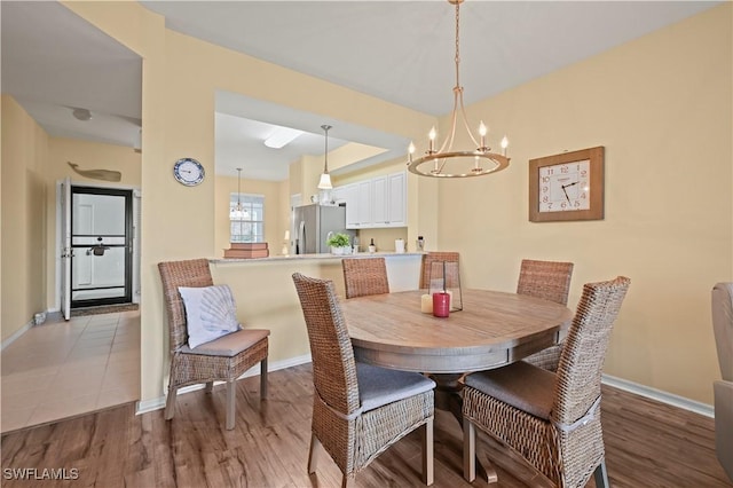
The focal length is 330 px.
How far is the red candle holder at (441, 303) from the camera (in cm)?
181.2
